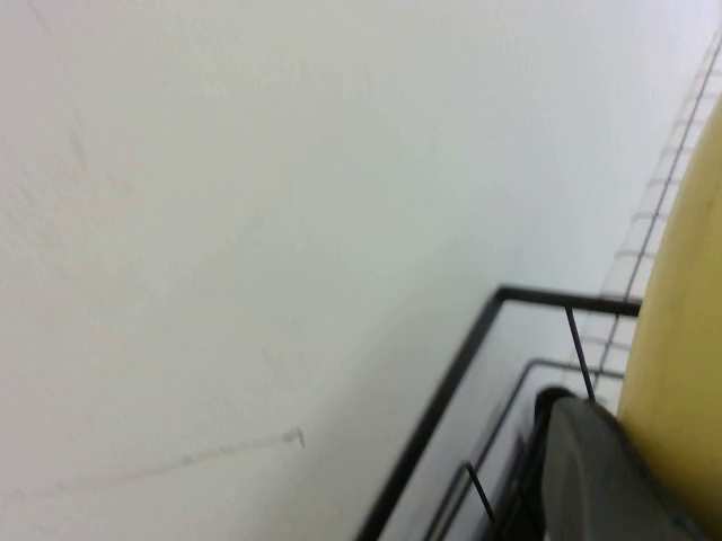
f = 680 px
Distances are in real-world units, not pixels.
The estimated distance from the spot at pixel 355,118 to the spot at pixel 357,302 is 7.3 centimetres.
The estimated distance from the spot at pixel 79,92 to the spot at pixel 551,238 is 32.5 centimetres.
The estimated distance from the spot at pixel 275,215 to the spot at pixel 701,486 is 16.9 centimetres.
The distance from the camera to the spot at pixel 701,486 is 9.1 centimetres.
Relative to the camera, the spot at pixel 79,92 sits at a depth of 17.3 centimetres.
